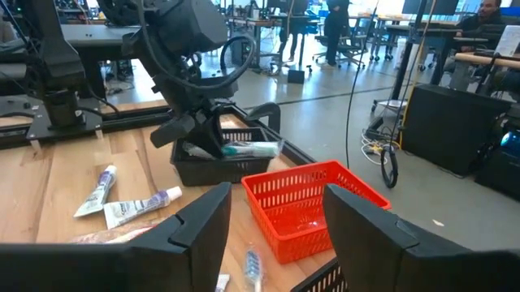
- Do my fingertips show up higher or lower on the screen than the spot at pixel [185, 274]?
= higher
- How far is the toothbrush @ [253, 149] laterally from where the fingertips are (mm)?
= left: 19
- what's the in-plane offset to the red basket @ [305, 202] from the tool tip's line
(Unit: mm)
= right: 57, down: 154
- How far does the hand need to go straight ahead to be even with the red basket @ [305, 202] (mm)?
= 234
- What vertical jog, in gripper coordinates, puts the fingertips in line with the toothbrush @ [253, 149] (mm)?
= down: 88
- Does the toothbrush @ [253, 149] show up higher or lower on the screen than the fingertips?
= higher
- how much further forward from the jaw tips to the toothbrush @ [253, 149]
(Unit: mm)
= 275
